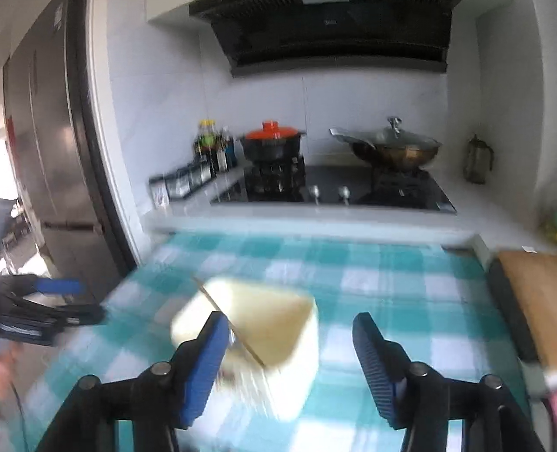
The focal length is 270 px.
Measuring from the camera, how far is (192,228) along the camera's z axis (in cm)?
79.7

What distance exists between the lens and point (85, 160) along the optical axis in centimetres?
72.6

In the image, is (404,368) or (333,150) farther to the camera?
(333,150)

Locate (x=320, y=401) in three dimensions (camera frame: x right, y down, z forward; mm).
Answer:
(57, 240, 307)

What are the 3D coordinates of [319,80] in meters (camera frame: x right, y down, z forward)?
(0.167, -0.623, 1.010)

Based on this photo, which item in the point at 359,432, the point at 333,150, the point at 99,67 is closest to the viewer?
the point at 359,432

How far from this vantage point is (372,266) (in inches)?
22.10

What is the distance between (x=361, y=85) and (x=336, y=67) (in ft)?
0.424

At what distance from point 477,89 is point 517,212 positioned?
22.77 inches

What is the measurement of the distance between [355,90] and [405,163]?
473 millimetres

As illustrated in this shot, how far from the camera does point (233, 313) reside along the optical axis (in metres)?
0.383

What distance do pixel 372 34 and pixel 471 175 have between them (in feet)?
2.208

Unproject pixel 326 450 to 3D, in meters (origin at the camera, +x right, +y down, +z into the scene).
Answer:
(0.056, 0.275, 0.240)

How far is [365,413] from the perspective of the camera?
0.911 feet

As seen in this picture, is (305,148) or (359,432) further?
(305,148)

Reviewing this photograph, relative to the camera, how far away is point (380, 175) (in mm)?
794

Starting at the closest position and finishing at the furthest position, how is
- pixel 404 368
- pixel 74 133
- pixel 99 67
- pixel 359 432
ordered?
pixel 404 368, pixel 359 432, pixel 99 67, pixel 74 133

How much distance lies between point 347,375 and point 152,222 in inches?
30.50

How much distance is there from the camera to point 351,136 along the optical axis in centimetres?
61.1

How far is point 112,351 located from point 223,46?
1085mm

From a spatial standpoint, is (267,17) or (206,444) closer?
(206,444)

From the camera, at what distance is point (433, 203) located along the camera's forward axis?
2.262 feet

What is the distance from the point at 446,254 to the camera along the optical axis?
557 millimetres
